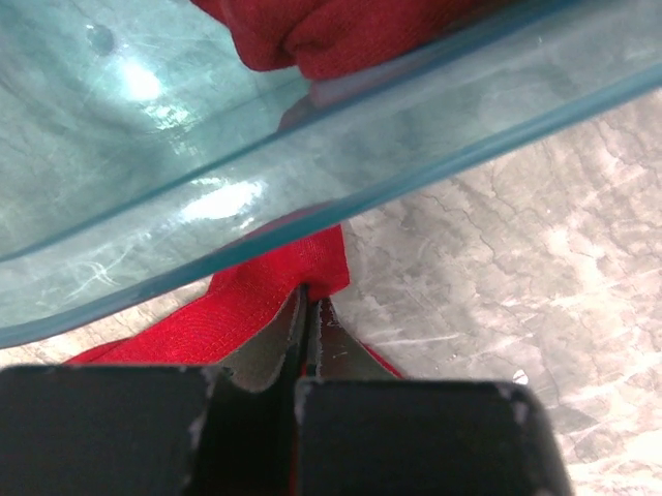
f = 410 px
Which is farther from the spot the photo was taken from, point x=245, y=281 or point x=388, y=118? point x=245, y=281
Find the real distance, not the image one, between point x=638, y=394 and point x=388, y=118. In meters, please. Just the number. 0.152
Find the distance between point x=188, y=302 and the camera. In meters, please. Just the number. 0.157
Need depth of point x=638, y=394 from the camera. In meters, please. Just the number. 0.162
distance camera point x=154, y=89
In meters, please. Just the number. 0.128
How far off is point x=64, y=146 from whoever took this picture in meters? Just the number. 0.136
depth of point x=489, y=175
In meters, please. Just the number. 0.134
